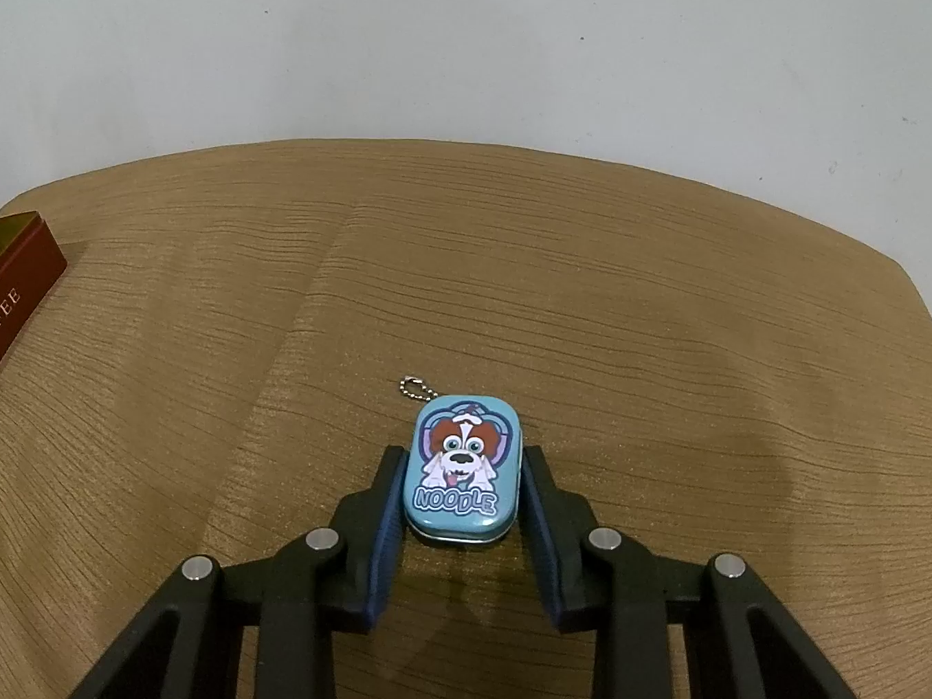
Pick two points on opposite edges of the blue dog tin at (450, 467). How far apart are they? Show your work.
Actual span ≈ 2.8 cm
Edge pixels: (407, 464), (520, 473)
Span in the image = √((520 - 407)² + (473 - 464)²) = 113 px
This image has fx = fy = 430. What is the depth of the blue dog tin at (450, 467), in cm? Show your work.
Depth = focal length · actual span / span in the image = 430 · 2.8 / 113 = 10.7 cm
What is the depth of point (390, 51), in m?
0.259
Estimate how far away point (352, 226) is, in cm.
21.9
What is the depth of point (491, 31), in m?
0.239
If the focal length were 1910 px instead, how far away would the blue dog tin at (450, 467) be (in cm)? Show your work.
Depth = focal length · actual span / span in the image = 1910 · 2.8 / 113 = 47.3 cm
